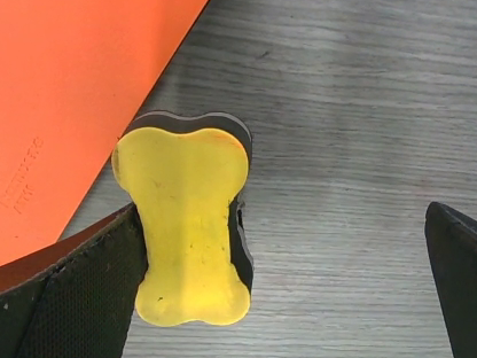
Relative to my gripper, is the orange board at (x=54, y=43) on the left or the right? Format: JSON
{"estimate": "left"}
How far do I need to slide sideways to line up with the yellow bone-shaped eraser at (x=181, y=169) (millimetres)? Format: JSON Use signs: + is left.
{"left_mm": 31}
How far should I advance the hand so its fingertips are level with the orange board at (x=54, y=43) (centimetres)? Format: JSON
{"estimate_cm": 4}
